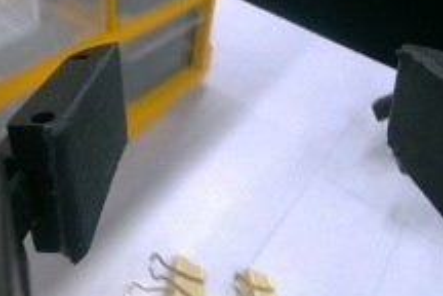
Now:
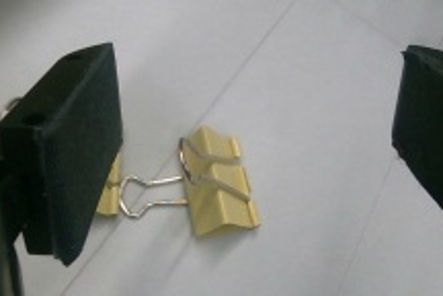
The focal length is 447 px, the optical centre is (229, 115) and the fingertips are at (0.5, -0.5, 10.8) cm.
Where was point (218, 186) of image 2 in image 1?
out of view
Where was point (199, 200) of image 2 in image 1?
out of view
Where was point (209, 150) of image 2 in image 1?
[253, 281]
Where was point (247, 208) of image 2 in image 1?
out of view
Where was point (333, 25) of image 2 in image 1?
[333, 200]
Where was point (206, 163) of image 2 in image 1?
[251, 289]
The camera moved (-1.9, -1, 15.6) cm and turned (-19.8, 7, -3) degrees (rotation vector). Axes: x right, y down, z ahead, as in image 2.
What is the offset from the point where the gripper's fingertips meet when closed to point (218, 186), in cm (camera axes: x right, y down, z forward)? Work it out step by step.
Match in image 1: out of view, so can't triangulate
Estimated depth ≈ 17.6 cm
Right of the camera = (x − centre x) × depth ÷ focal length = (218 − 229) × 17.6 ÷ 447 = -0.4 cm
Down from the camera = (y − centre y) × depth ÷ focal length = (186 − 115) × 17.6 ÷ 447 = 2.8 cm
Offset = (right, down, depth) − fingertips = (-0.4, 2.8, 17.6) − (0.5, -0.5, 10.8) = (-0.9, 3.3, 6.8) cm
Is that point where the fingertips would close? no
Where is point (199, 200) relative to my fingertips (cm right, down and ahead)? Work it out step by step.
Match in image 1: out of view, so can't triangulate
Estimated depth ≈ 18.2 cm
Right of the camera = (x − centre x) × depth ÷ focal length = (199 − 229) × 18.2 ÷ 447 = -1.2 cm
Down from the camera = (y − centre y) × depth ÷ focal length = (200 − 115) × 18.2 ÷ 447 = 3.5 cm
Offset = (right, down, depth) − fingertips = (-1.2, 3.5, 18.2) − (0.5, -0.5, 10.8) = (-1.7, 4.0, 7.4) cm
Is that point where the fingertips would close? no
